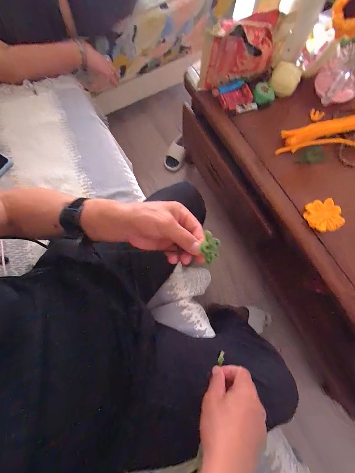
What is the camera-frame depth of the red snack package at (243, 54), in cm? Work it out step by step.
Opposite edges: (276, 9), (200, 88)
Physical size across the view ≈ 31.4 cm
Size in pixels = sqrt((276 - 200)^2 + (88 - 9)^2) = 110 px
Focal length ≈ 190 px
Distance = focal length * physical size / size in pixels = 190 * 31.4 / 110 = 54.2 cm
